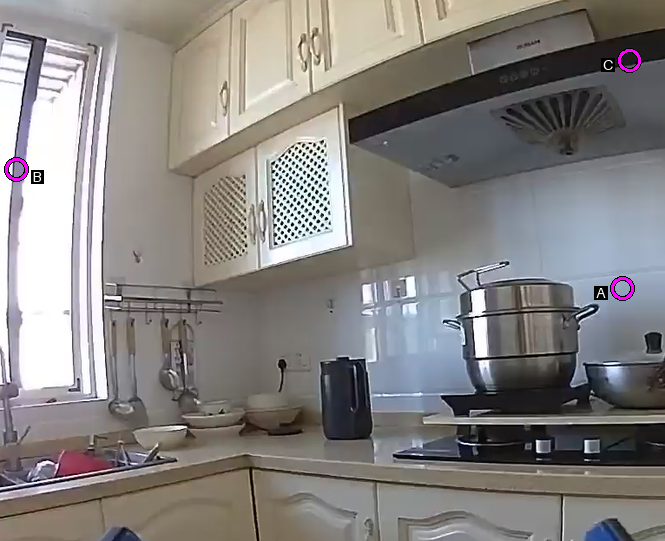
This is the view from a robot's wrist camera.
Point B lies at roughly 5.1 ft from the camera.
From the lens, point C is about 2.7 ft away.
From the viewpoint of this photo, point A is 4.1 ft away.
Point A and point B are 6.1 ft apart.
